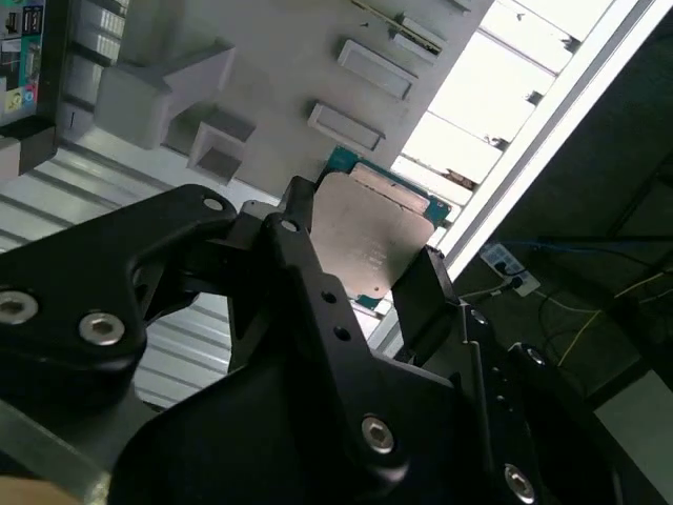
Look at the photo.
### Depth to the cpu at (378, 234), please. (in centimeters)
14.7 centimeters

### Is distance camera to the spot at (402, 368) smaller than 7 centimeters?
no

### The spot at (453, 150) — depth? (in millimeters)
331 millimeters

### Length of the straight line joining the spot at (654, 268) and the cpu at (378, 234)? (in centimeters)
150.3 centimeters

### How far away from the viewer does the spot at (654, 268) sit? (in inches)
50.5 inches

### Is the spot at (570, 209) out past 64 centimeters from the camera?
yes

